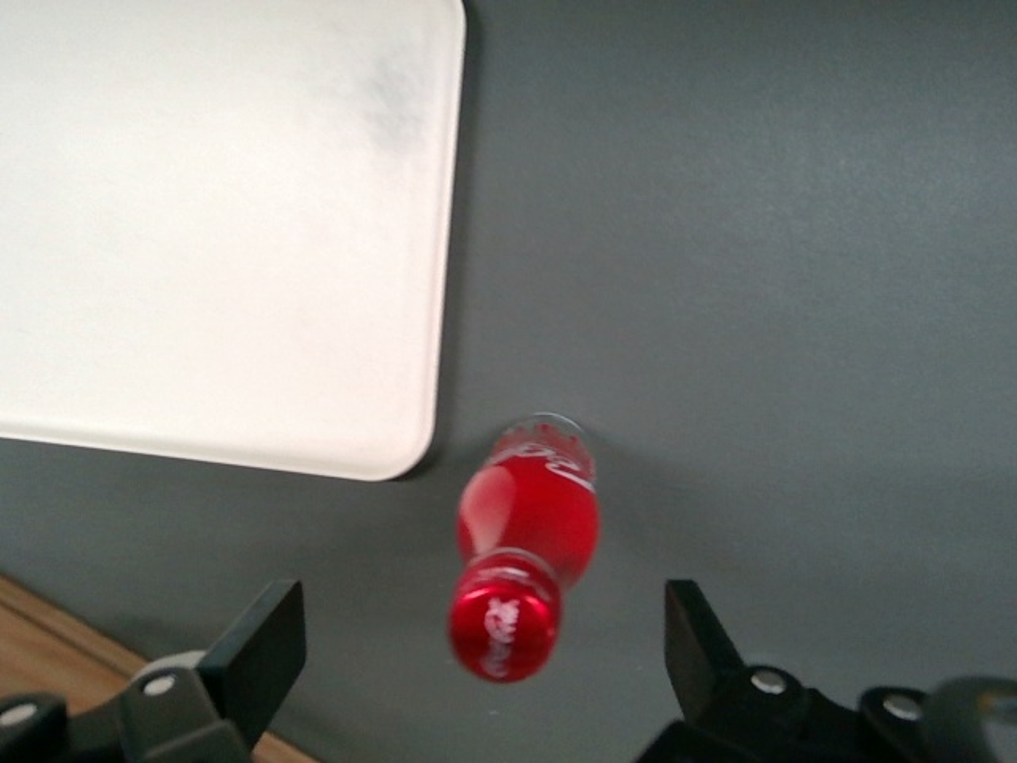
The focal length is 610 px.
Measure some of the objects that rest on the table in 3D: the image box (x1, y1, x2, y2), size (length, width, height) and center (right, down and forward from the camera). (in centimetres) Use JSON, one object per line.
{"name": "red Coca-Cola bottle", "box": [450, 413, 599, 682], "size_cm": [4.8, 4.2, 17.6], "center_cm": [1.0, 4.3, 23.6]}

